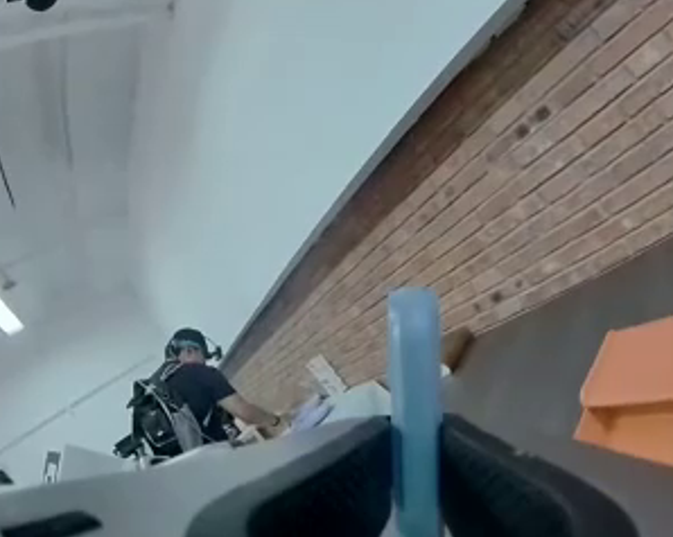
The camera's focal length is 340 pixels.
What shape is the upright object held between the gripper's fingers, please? Long and narrow, with a rounded top
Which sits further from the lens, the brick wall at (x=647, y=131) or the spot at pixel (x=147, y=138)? The spot at pixel (x=147, y=138).
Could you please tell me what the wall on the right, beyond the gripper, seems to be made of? Brick
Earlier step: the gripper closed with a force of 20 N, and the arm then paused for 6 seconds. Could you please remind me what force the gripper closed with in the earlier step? 20 N
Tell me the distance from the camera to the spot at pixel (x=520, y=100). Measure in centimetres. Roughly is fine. 70 cm.
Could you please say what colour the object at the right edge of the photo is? Orange
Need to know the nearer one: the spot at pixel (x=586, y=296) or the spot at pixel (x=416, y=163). The spot at pixel (x=586, y=296).
